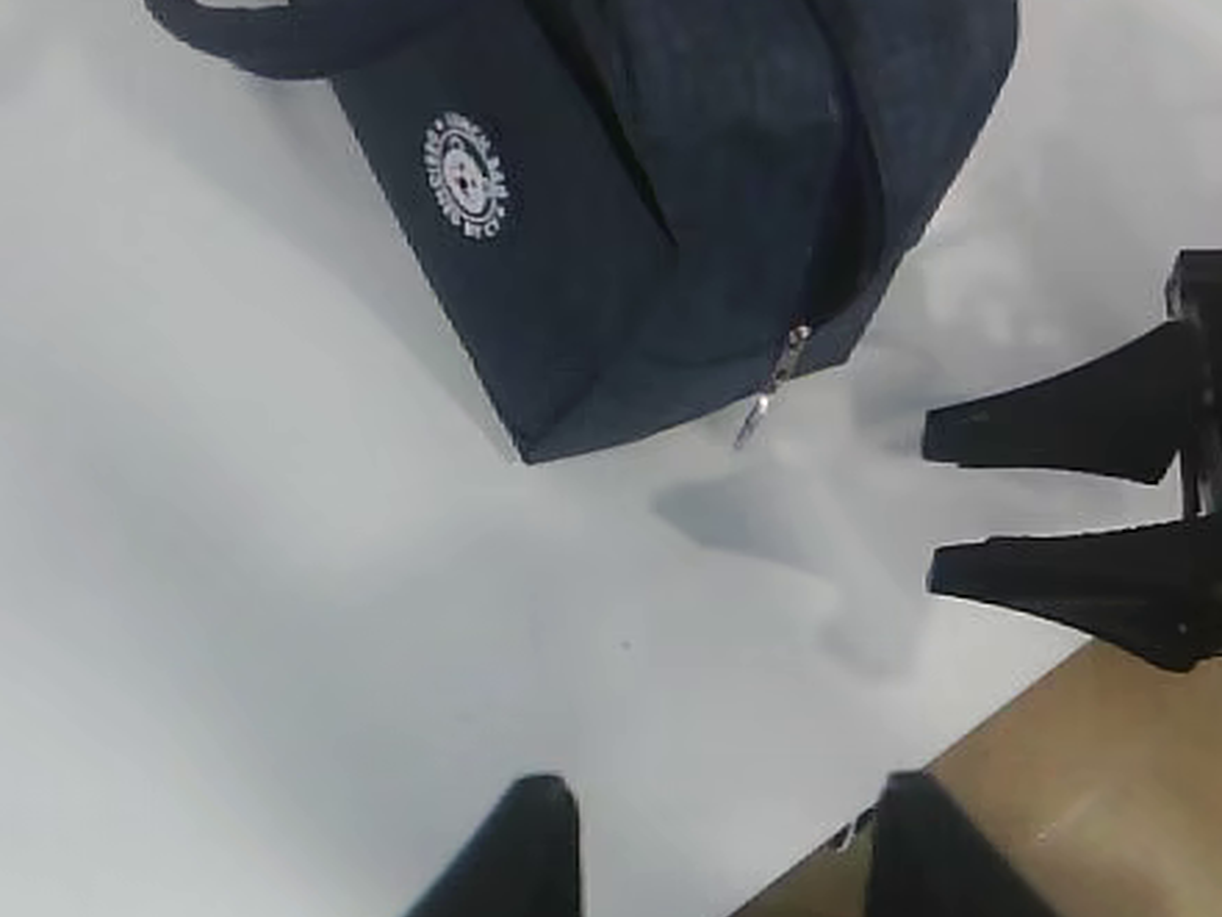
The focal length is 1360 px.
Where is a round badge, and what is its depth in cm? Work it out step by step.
Position in the image: (464, 170)
Edges: (440, 116), (492, 236)
Size in pixels = sqrt((492 - 440)^2 + (236 - 116)^2) = 131 px
True size ≈ 3.3 cm
Distance = focal length * true size / size in pixels = 1360 * 3.3 / 131 = 34.3 cm
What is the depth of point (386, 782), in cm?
39.5
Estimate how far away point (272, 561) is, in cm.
40.7
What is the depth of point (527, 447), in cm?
42.0
